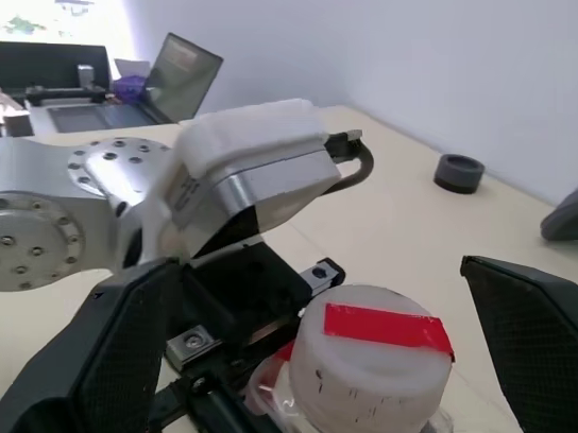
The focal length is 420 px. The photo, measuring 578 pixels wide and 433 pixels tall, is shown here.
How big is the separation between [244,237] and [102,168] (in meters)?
0.08

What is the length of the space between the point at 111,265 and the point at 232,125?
0.387 ft

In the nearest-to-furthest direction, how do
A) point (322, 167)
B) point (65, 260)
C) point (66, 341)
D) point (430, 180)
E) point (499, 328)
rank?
point (66, 341), point (499, 328), point (322, 167), point (65, 260), point (430, 180)

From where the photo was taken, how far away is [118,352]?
6.7cm

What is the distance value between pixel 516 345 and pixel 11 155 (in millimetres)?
199

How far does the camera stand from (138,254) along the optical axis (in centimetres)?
17.8

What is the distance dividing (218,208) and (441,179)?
58.1 cm

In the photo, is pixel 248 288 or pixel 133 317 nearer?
pixel 133 317

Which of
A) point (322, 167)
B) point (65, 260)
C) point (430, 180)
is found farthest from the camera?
point (430, 180)

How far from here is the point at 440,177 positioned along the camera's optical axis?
25.12 inches

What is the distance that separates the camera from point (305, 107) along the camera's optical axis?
0.432ft

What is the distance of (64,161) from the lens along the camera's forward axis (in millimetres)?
186

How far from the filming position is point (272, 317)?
0.15 metres

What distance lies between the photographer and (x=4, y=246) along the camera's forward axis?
6.63 inches

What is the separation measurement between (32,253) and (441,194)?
0.54 metres

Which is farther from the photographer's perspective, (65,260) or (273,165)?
(65,260)

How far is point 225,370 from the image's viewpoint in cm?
15.7

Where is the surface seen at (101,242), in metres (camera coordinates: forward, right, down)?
(0.187, -0.085, 0.012)

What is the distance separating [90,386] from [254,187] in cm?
6.5

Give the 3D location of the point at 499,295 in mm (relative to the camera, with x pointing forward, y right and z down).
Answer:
(88, 44, 17)

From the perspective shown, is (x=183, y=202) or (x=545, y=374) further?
(x=183, y=202)

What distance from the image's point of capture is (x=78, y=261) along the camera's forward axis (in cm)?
18.9

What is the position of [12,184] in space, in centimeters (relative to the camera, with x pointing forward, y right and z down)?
(16.5, -11.2, -1.3)
